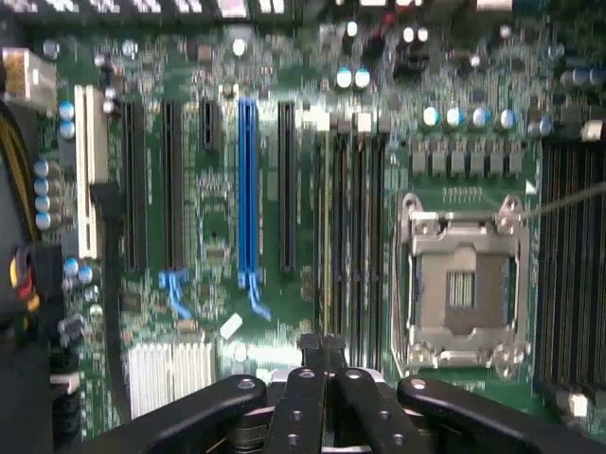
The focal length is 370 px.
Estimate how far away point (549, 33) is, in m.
0.20
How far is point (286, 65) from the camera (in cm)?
20.0
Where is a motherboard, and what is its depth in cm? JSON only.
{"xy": [251, 188], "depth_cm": 19.7}
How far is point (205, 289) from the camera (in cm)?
20.5
